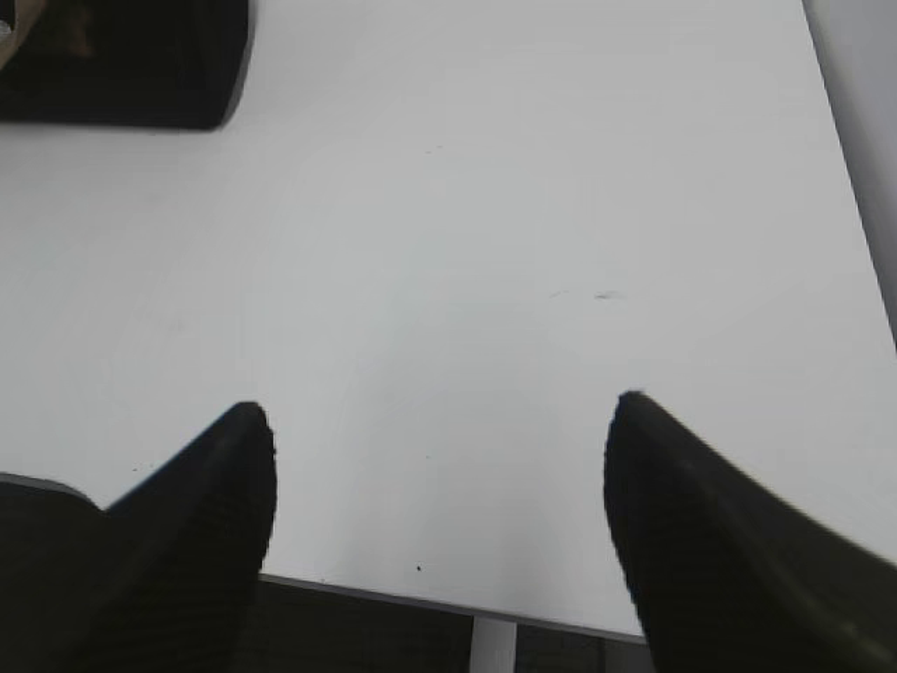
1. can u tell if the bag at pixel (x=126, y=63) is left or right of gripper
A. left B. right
A
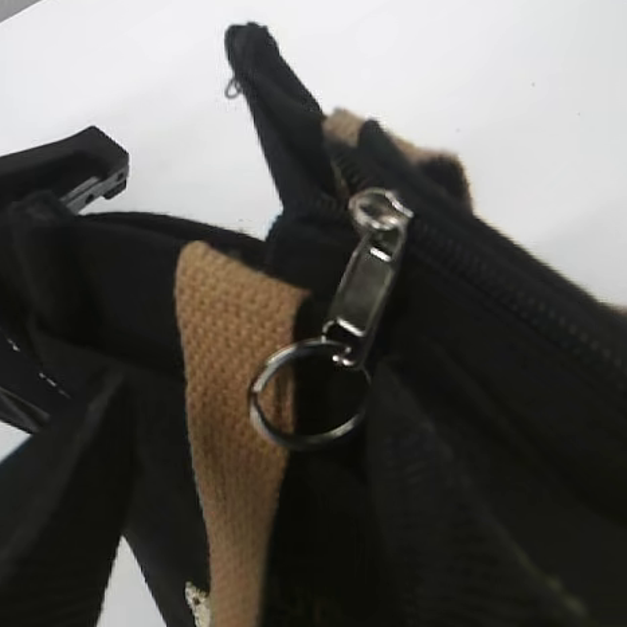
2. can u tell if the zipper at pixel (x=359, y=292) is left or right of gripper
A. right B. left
A
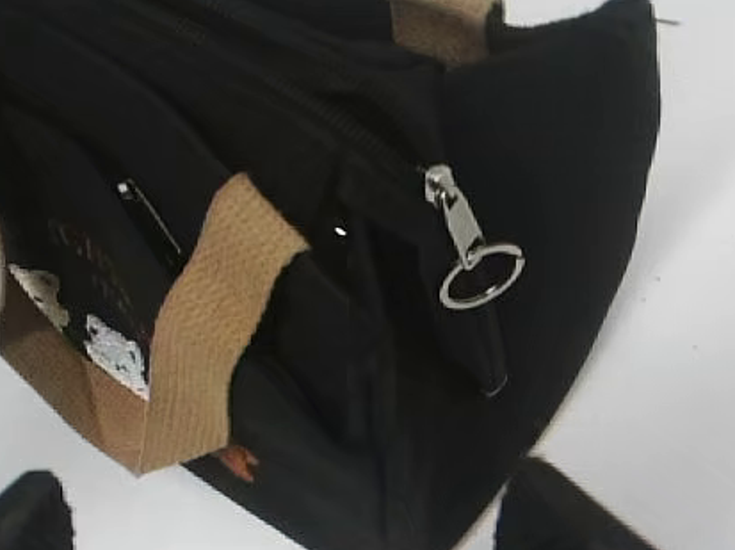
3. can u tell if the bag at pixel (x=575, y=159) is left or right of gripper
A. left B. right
B
